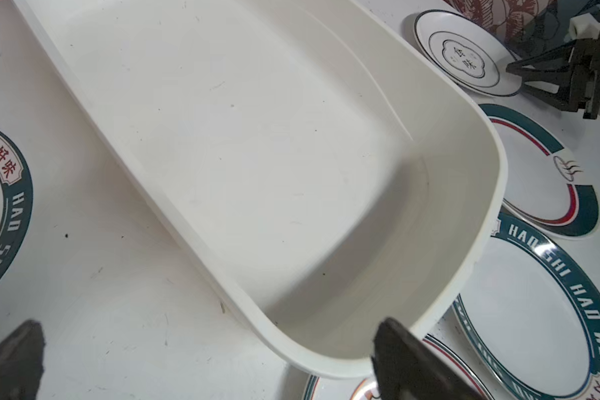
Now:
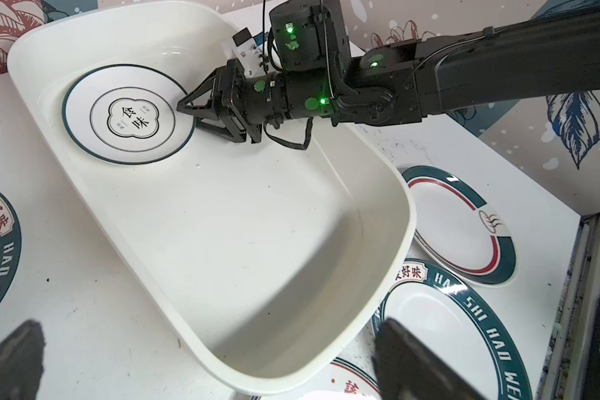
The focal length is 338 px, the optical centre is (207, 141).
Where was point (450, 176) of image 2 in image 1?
[522, 117]
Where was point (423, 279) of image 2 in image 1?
[496, 232]
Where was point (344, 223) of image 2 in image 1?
[404, 171]
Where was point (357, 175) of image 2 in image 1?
[424, 116]
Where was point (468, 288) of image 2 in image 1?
[549, 241]
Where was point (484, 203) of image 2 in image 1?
[561, 148]
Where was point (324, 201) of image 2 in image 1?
[379, 146]
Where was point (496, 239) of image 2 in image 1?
[574, 187]
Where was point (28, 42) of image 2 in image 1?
out of view
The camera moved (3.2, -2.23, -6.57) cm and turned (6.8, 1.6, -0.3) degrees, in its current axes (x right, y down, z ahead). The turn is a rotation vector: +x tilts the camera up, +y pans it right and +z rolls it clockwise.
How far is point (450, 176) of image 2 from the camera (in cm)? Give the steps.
Match in image 1: (522, 117)
Lens distortion: small
With the camera's turn undone = (522, 117) rotated by (-6.8, -1.6, 0.3) degrees = (505, 159)
Parallax in x = 505 − 450 = 55 px
Pixels from centre = 505 − 207 = 298 px
Depth = (focal length × move right − pixels from centre × move ahead) ÷ parallax = (338 × 3.2 − 298 × (-6.57)) ÷ 55 = (1081.6 − (-1957.86)) ÷ 55 = 3039.46 ÷ 55 = 55.3 cm
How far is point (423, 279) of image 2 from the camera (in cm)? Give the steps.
Match in image 1: (496, 232)
Lens distortion: small, but non-square pixels can throw off triangulation
Estimated depth ≈ 42.5 cm
